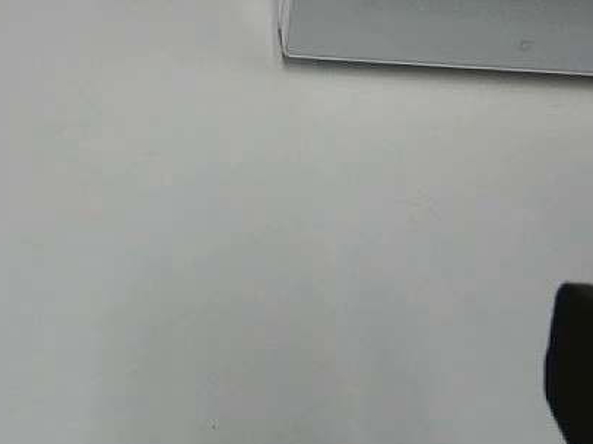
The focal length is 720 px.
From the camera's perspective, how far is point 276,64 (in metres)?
0.530

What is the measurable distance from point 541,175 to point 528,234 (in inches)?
2.07

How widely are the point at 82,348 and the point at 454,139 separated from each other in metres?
0.281

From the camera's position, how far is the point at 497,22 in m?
0.493

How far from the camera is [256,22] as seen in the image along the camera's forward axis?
558 mm

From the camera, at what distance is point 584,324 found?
0.372 ft

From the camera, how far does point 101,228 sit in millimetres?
427

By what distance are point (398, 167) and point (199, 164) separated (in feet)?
0.432

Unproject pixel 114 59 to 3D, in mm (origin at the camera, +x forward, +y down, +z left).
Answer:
(516, -119, 134)

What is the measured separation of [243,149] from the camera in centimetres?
47.7

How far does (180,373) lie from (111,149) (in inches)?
6.37

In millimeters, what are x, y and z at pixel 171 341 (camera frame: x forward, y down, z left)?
(391, 63, 67)

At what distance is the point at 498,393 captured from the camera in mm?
395

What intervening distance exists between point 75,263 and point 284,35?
21.5 cm

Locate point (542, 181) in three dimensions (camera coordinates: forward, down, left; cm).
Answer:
(48.8, -2.7, -16.3)

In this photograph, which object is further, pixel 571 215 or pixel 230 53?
pixel 230 53

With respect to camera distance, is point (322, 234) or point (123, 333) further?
point (322, 234)

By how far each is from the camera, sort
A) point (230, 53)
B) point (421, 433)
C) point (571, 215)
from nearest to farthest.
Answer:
point (421, 433) < point (571, 215) < point (230, 53)

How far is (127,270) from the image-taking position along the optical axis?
0.412 metres

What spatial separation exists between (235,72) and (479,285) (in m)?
0.228

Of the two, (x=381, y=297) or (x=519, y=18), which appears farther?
(x=519, y=18)

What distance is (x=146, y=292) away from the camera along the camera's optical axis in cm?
40.6

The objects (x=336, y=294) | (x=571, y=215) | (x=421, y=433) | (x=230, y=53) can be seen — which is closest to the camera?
(x=421, y=433)
